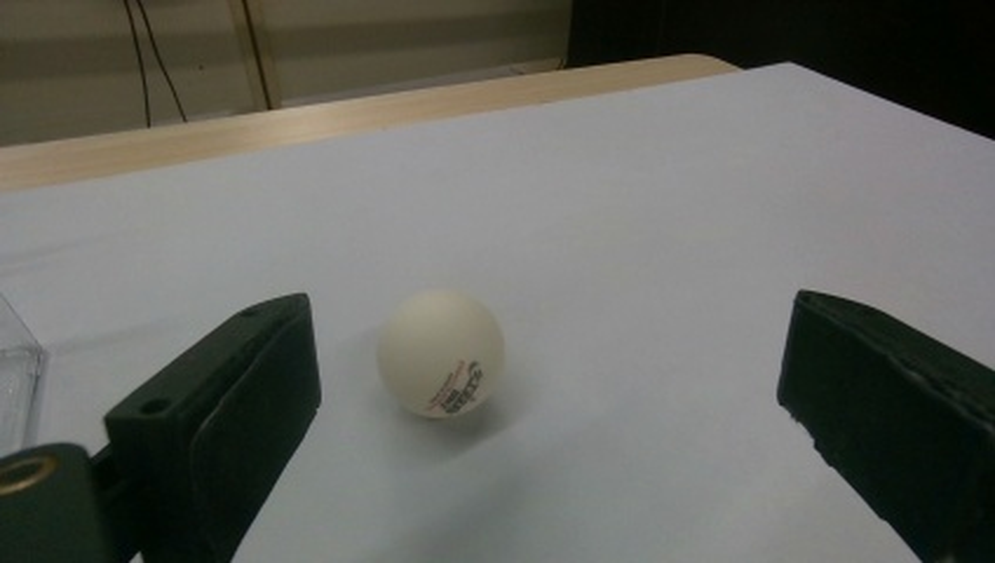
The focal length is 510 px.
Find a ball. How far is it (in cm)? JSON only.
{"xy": [442, 353], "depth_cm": 14.5}
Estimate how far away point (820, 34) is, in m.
0.859
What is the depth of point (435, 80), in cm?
149.8
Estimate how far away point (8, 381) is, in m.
0.164
